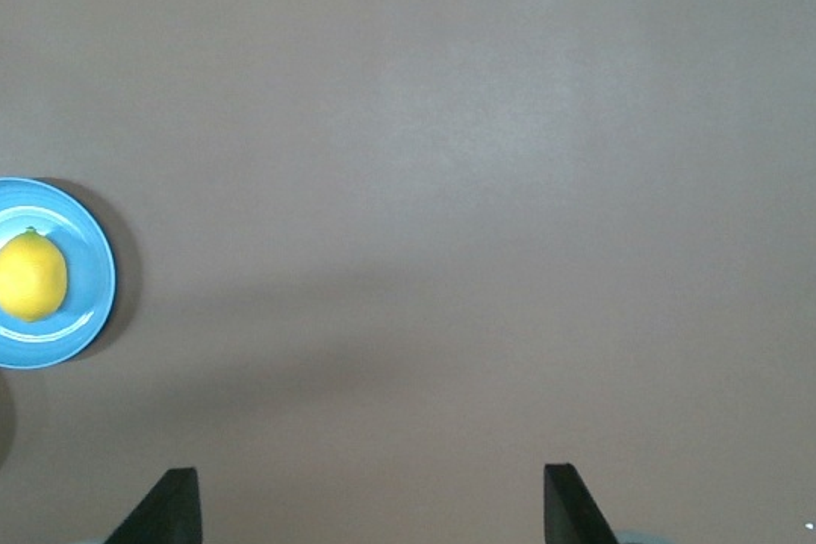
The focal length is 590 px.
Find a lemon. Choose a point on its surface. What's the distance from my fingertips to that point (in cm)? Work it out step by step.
Where the fingertips would meet: pixel (373, 473), depth ≈ 16.4 cm
Lemon: pixel (31, 281), depth ≈ 56.0 cm
Forward = object depth - fingertip depth = 56.0 - 16.4 = 39.6 cm
Right of the fingertips ≈ -35.7 cm
Down from the fingertips ≈ -3.9 cm
Total distance = √(forward² + right² + down²) = √(39.6² + (-35.7)² + (-3.9)²) = 53.5 cm
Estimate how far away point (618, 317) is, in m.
0.63
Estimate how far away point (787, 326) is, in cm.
63.8
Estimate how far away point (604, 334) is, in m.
0.64
